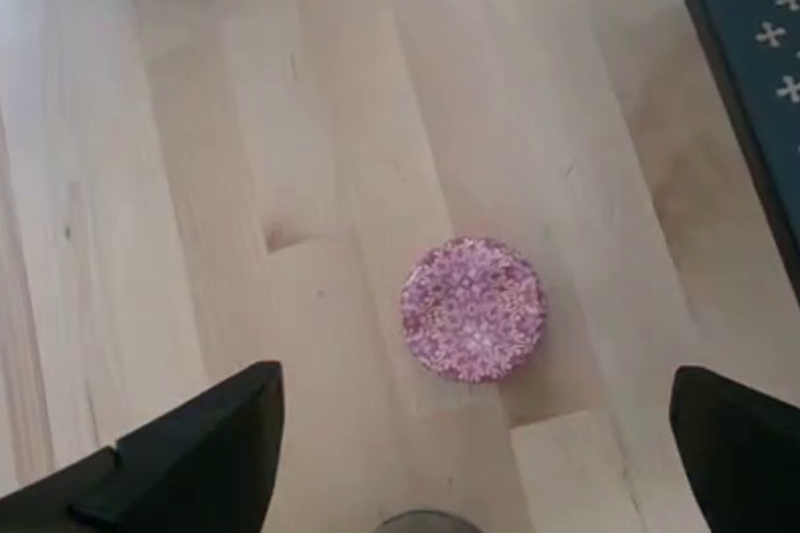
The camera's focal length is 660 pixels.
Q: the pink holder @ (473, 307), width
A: 6.1 centimeters
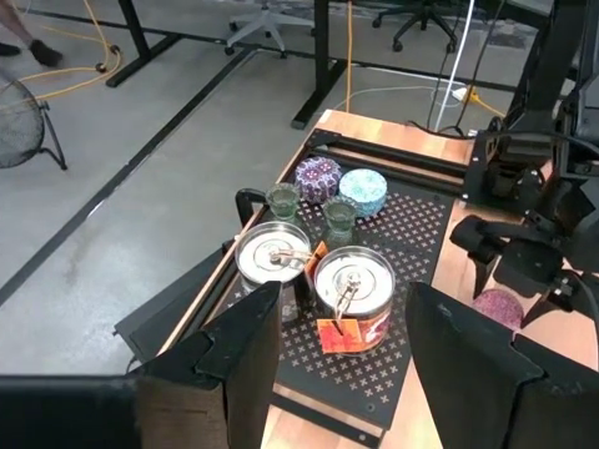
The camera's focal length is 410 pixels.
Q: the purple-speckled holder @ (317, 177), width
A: 6.0 centimeters
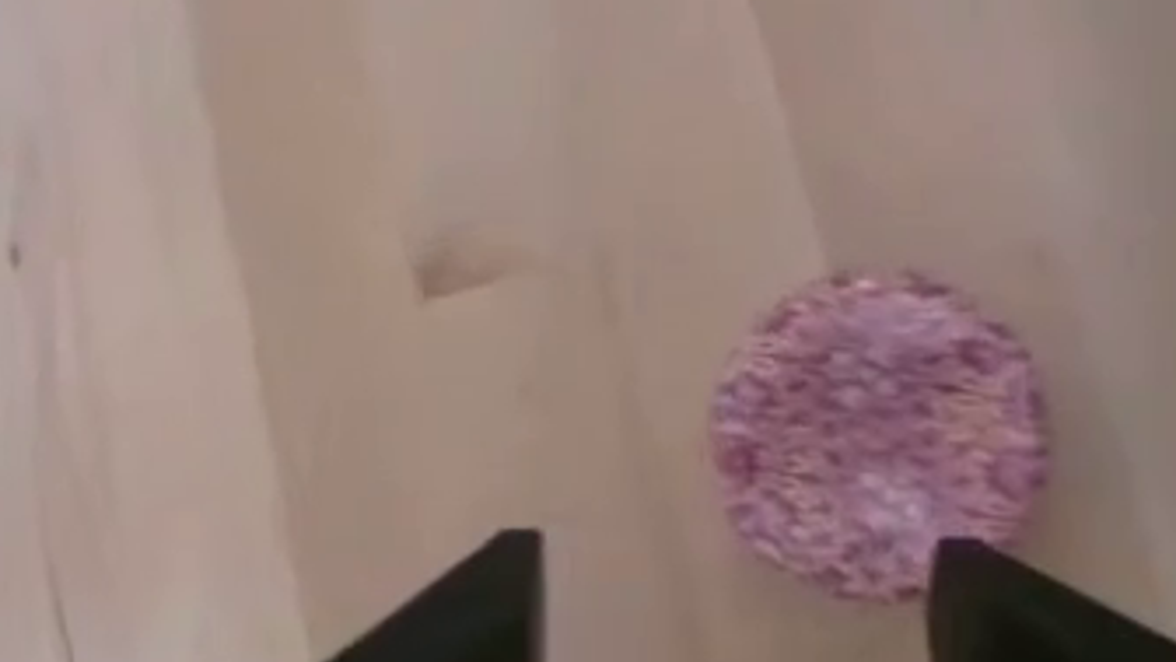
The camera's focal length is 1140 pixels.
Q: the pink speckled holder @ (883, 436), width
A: 6.0 centimeters
